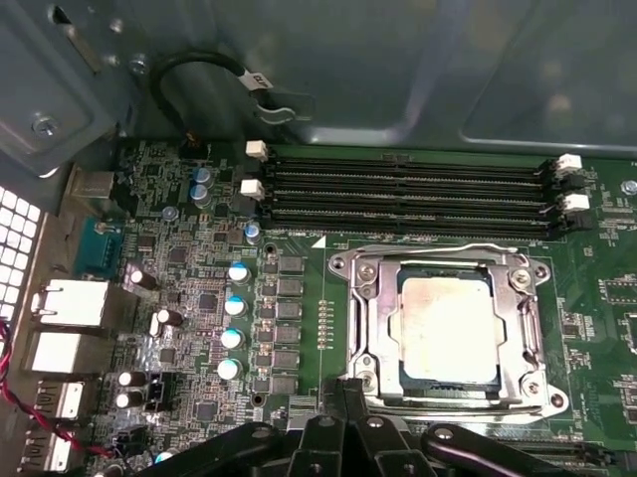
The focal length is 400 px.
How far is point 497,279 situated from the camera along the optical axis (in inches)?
6.92

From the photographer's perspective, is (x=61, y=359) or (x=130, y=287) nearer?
(x=61, y=359)

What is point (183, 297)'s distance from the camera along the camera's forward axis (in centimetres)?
17.9

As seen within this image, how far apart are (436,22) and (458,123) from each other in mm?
61

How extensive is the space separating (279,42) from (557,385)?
0.595ft

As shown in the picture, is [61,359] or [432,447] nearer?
[432,447]

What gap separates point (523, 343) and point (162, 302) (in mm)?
159

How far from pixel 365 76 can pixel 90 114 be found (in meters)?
0.10

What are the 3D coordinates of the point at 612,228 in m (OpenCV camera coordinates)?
(0.145, -0.008, 0.191)

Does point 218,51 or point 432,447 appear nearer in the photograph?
point 432,447

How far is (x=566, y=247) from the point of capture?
188 mm

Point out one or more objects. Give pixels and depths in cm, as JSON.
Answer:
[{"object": "cpu", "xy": [447, 331], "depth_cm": 16.7}]

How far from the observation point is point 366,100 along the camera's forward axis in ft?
0.57

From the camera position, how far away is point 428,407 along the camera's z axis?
0.16 m

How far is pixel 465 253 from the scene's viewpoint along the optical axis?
0.601 ft

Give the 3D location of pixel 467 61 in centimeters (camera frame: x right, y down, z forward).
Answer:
(5.7, -7.0, 14.8)

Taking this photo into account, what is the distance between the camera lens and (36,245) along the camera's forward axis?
0.15 metres

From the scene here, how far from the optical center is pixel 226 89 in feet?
0.55
